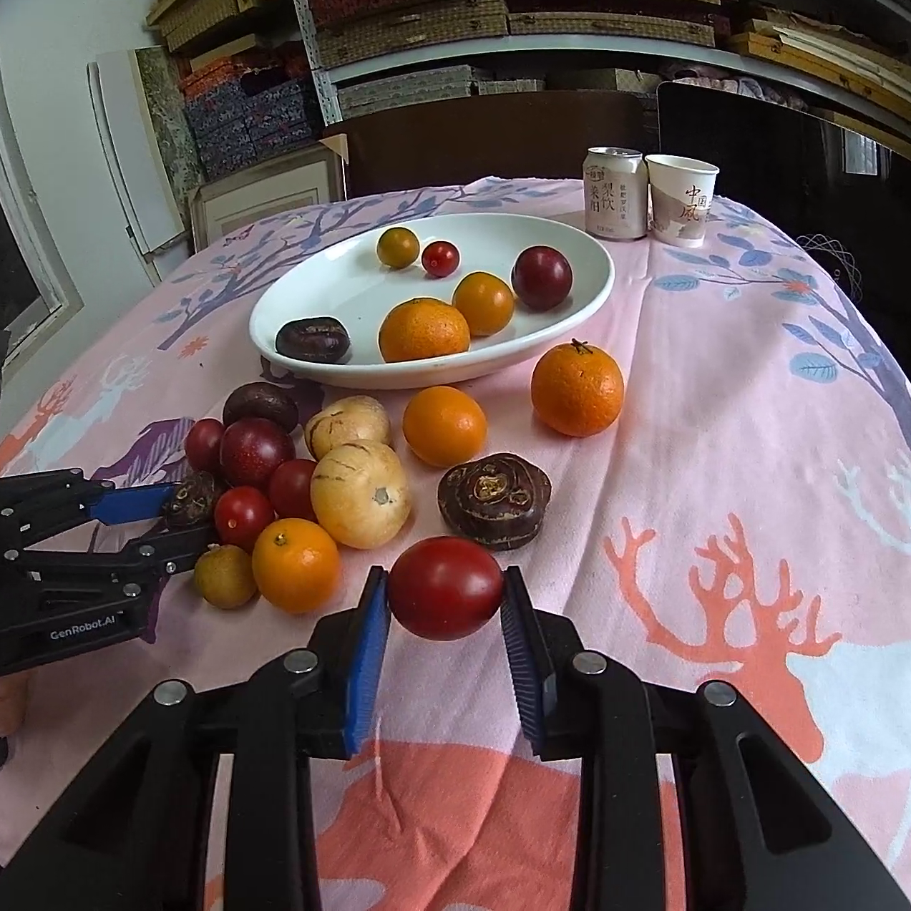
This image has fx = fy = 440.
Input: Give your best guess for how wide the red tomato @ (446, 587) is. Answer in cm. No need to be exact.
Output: Approximately 3 cm.
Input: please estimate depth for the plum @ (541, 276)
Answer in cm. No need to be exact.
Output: Approximately 25 cm.
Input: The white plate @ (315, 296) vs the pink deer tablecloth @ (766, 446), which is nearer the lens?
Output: The pink deer tablecloth.
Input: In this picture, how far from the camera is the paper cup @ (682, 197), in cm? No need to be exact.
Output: Approximately 30 cm.
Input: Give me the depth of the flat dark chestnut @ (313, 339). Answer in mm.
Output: Approximately 248 mm.
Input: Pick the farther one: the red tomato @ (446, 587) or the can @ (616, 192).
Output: The can.
